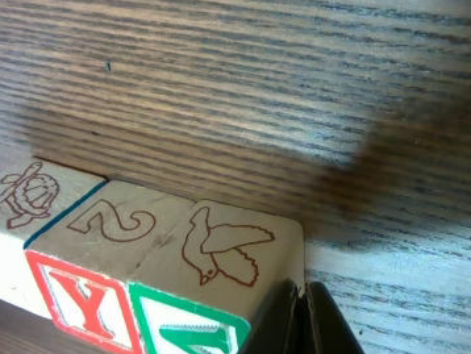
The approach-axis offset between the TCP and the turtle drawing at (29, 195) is three centimetres.
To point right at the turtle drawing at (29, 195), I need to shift seven centimetres left and one centimetre up.
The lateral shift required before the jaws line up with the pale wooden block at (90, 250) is five centimetres left.
